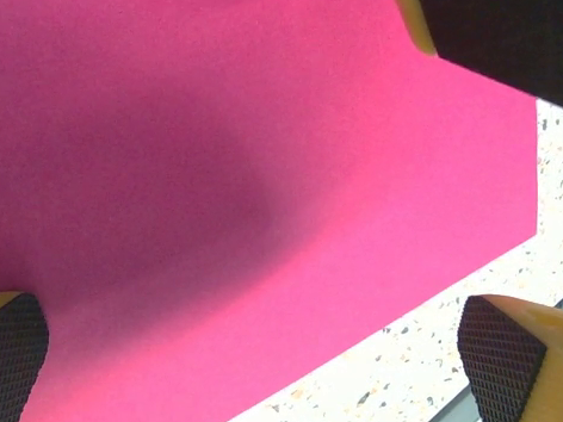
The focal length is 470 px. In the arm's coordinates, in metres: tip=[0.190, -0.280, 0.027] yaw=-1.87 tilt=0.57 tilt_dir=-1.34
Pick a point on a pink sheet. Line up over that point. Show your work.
Pink sheet: at (153, 109)
Going straight down, the gripper lands at: (208, 273)
Offset right in the image ≈ -0.012 m
Offset up in the image ≈ 0.039 m
Image right, in the arm's axes = (cos(yaw), sin(yaw)) = (cos(-1.87), sin(-1.87)) = (-0.295, -0.956)
Image up, in the arm's axes = (-sin(yaw), cos(yaw)) = (0.956, -0.295)
Move = offset right · image right + offset up · image up = -0.012 · (-0.295, -0.956) + 0.039 · (0.956, -0.295) = (0.041, 0.000) m
Goal = tip + move = (0.190, -0.280) + (0.041, 0.000) = (0.231, -0.280) m
Distance to move = √(0.041² + 0.000²) = 0.041 m
Lined up already (within 0.02 m)? 0.041 ≥ 0.02, so no
